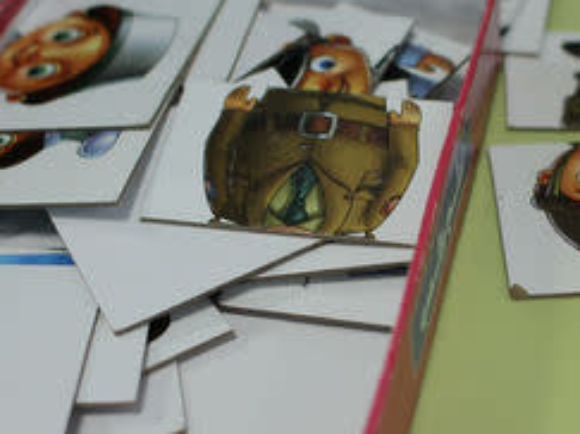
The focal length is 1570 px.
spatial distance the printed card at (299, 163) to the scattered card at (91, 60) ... 10 cm
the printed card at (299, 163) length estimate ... 9 cm
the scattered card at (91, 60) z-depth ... 55 cm
